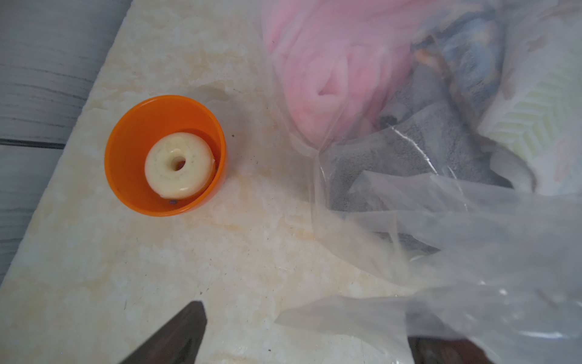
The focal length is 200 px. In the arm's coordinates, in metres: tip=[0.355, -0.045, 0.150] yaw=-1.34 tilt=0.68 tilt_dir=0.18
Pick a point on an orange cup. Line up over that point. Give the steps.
Orange cup: pixel (132, 176)
Going straight down, the gripper lands at: (290, 263)
Gap right in the picture ≈ -0.159 m
Gap up in the picture ≈ 0.084 m
Picture right, in the arm's axes = (cos(yaw), sin(yaw)) = (cos(-1.34), sin(-1.34)) = (0.229, -0.973)
Picture up, in the arm's axes = (-sin(yaw), cos(yaw)) = (0.973, 0.229)
Move = gap right × picture right + gap up × picture up = -0.159 × (0.229, -0.973) + 0.084 × (0.973, 0.229) = (0.045, 0.174) m
New position = tip + move = (0.355, -0.045) + (0.045, 0.174) = (0.400, 0.129) m
Distance to move = √(0.045² + 0.174²) = 0.180 m
Lined up before the move (within 0.02 m)? 0.180 ≥ 0.02, so no
